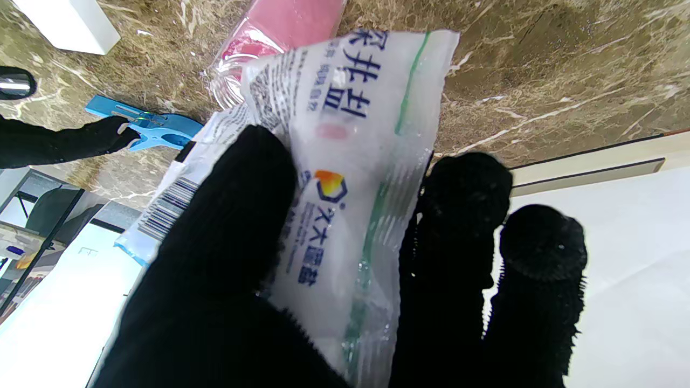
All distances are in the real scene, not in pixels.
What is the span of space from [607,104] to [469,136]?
0.14 metres

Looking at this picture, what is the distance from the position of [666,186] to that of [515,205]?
0.574 feet

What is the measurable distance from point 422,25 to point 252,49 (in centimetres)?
15.9

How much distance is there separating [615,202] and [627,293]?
4.87 inches

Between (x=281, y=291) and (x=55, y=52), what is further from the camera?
(x=55, y=52)

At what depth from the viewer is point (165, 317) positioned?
53mm

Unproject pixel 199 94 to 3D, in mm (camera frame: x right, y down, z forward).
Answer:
(-188, -131, 367)

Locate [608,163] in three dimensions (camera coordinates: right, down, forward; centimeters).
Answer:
(35.3, -4.9, 39.7)

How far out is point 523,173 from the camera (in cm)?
43.8

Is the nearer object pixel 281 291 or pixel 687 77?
pixel 281 291

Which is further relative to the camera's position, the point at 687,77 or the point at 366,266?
the point at 687,77

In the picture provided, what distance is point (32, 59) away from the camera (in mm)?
350

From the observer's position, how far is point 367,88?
3.13 inches

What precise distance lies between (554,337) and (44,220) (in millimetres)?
3092

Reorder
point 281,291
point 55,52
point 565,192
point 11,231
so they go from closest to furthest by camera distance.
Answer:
point 281,291, point 55,52, point 565,192, point 11,231

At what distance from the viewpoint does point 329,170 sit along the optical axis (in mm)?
76

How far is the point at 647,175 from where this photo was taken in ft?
1.26

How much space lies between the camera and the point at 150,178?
2.008 ft

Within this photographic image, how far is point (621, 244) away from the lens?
0.37m

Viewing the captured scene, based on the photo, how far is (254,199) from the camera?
0.223 ft

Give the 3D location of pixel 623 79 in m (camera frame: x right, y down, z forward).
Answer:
(0.268, -0.117, 0.283)

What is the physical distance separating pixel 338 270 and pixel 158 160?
588 millimetres

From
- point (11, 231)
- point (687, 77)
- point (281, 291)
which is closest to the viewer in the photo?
point (281, 291)
